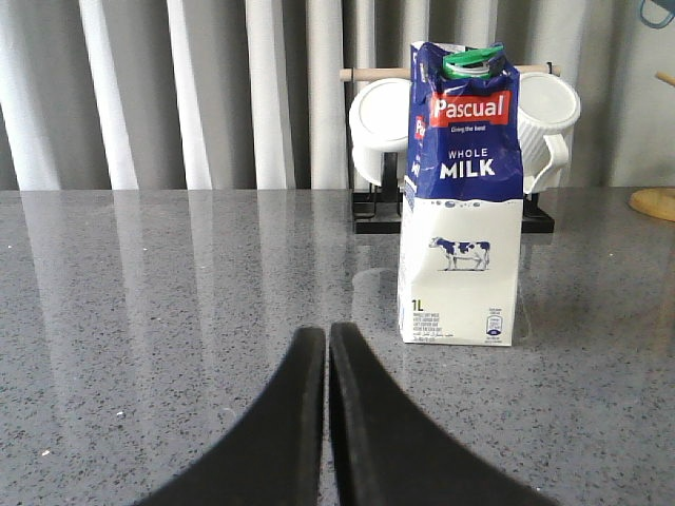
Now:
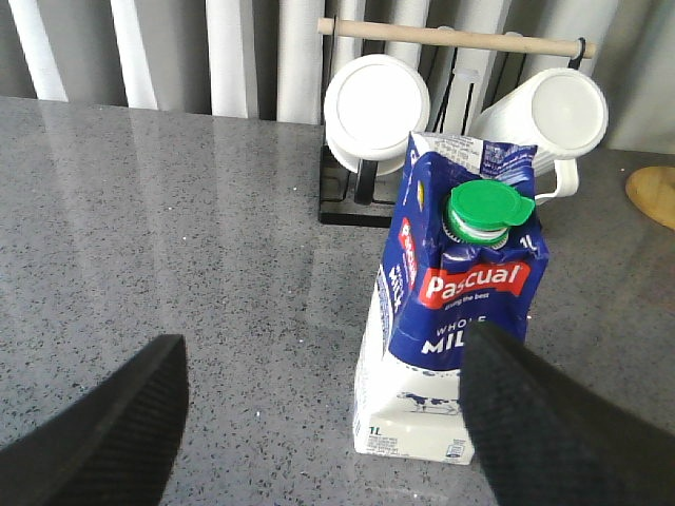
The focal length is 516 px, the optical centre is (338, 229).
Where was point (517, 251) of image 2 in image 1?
[497, 78]
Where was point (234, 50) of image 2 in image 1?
[274, 130]
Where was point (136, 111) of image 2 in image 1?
[194, 191]
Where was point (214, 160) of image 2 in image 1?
[261, 209]
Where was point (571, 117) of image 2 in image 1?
[549, 102]
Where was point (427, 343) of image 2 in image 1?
[443, 166]
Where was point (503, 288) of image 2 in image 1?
[495, 121]
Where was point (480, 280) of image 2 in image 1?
[476, 113]
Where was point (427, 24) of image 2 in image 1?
hidden
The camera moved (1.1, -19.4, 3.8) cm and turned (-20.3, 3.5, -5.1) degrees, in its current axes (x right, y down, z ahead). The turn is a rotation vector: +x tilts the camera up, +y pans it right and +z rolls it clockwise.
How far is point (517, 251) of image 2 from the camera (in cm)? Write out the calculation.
In image 1: (497, 78)
Lens distortion: small
Corrected for the turn = (497, 78) rotated by (20.3, -3.5, 5.1) degrees = (513, -131)
Parallax in y = -131 - 251 = -382 px
Pixels from centre = -131 - 229 = -360 px
Depth = (focal length × move down - pixels from centre × move ahead) / parallax = (516 × (-19.4) - (-360) × 3.8) / (-382) = (-10010.4 - (-1368)) / (-382) = -8642.4 / (-382) = 22.6 cm
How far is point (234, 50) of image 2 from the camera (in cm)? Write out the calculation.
In image 1: (274, 130)
Lens distortion: small
Corrected for the turn = (274, 130) rotated by (20.3, -3.5, 5.1) degrees = (249, -93)
Parallax in y = -93 - 50 = -143 px
Pixels from centre = -93 - 229 = -322 px
Depth = (focal length × move down - pixels from centre × move ahead) / parallax = (516 × (-19.4) - (-322) × 3.8) / (-143) = (-10010.4 - (-1223.6)) / (-143) = -8786.8 / (-143) = 61.4 cm
